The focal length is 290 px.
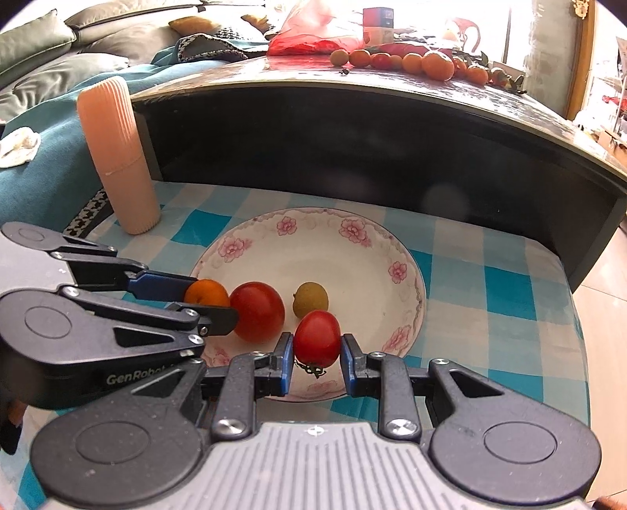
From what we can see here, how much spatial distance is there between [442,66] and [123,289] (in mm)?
425

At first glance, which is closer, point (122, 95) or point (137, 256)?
point (122, 95)

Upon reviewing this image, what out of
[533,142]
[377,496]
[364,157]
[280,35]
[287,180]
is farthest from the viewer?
[280,35]

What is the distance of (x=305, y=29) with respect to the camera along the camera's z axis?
20.41 inches

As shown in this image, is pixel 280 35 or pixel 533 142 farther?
pixel 280 35

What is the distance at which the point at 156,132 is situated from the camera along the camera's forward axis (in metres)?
0.33

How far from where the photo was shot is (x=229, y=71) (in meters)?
0.35

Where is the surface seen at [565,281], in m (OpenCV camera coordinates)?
(0.282, 0.010, 0.239)

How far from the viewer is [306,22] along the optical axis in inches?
19.84

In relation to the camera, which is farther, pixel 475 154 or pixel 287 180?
pixel 287 180

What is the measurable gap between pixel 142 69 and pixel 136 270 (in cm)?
70.7

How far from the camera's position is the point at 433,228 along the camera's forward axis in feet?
0.97

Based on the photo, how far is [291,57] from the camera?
1.703ft

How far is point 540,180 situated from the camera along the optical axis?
0.22m

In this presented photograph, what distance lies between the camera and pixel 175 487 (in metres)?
0.04

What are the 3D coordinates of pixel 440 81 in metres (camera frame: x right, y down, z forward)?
(0.168, -0.255, 0.303)

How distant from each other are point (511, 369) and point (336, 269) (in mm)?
176

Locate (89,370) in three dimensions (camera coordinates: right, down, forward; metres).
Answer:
(-0.066, 0.029, 0.063)

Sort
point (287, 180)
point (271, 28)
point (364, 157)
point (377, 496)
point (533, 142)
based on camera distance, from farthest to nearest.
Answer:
point (271, 28)
point (287, 180)
point (364, 157)
point (533, 142)
point (377, 496)

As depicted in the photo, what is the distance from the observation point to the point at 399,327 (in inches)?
7.94

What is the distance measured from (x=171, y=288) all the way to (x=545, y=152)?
337 millimetres

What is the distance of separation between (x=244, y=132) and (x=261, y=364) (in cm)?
28.0

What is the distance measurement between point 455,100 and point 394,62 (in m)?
0.20
